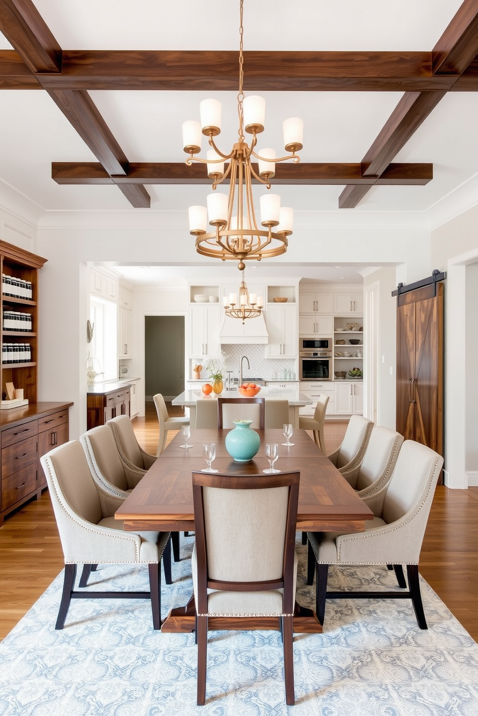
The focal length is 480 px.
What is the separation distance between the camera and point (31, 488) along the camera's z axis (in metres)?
4.08

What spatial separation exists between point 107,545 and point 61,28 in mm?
2332

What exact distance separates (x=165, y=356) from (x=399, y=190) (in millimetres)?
8684

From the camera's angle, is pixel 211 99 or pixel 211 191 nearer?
pixel 211 99

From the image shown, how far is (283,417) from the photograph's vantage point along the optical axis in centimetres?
442

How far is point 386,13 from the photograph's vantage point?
6.72ft

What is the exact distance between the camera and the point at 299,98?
2.72 m

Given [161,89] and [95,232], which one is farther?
[95,232]

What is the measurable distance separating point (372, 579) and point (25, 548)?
2255 millimetres

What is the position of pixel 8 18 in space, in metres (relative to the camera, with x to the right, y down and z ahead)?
(-0.91, -1.34, 1.88)

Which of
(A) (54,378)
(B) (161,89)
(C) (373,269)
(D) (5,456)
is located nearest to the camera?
(B) (161,89)

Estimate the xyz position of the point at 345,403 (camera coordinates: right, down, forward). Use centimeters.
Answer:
(210, 90, 945)

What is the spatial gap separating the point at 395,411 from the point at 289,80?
15.4 feet

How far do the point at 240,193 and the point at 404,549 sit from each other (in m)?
1.77

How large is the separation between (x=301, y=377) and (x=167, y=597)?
7.26 m

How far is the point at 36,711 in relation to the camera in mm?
1722

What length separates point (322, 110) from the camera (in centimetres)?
287

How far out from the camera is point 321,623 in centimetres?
220

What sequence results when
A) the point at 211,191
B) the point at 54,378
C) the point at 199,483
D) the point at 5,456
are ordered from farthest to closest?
the point at 54,378 → the point at 211,191 → the point at 5,456 → the point at 199,483

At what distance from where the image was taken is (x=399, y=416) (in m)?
5.55

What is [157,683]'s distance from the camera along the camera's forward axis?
188cm

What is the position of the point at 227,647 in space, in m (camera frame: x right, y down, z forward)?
(-0.05, 1.28, 2.11)

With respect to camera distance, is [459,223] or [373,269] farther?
[373,269]
